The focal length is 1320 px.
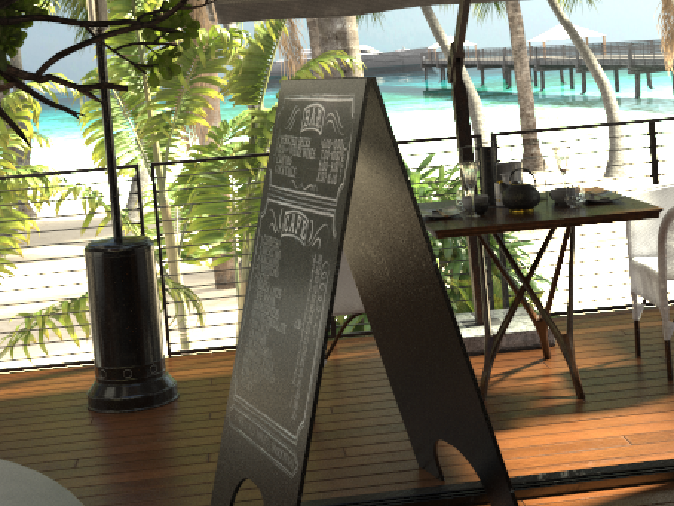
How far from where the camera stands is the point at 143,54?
41.5ft

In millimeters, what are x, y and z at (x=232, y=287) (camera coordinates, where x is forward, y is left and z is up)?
(20618, 1622, -517)

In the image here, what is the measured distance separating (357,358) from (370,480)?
1808 mm

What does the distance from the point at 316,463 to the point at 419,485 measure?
0.48 m

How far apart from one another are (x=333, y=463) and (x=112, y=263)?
149 cm

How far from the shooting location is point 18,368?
264 inches

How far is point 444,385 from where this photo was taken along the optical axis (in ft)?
13.5

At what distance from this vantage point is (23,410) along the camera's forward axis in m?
5.96

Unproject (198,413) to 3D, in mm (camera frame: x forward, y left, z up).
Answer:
(5660, 585, -671)

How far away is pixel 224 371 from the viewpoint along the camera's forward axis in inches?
251

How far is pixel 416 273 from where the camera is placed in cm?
395

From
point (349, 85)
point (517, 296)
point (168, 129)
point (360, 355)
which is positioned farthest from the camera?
point (168, 129)

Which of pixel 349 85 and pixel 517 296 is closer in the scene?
pixel 349 85

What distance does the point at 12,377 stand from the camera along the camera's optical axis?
6.62 meters

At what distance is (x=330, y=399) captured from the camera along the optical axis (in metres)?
5.69

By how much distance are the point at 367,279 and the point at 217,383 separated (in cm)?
192

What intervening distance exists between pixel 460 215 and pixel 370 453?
1.13m

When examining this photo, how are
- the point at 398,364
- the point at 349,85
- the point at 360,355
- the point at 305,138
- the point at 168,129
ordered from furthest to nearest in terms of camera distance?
the point at 168,129
the point at 360,355
the point at 398,364
the point at 305,138
the point at 349,85

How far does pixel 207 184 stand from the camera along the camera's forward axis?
12578mm

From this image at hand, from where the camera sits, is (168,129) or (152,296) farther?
(168,129)

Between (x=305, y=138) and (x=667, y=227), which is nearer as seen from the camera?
(x=305, y=138)

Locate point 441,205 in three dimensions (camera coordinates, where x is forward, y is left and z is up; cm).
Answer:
(590, -47, 21)

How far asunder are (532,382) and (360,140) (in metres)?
2.32
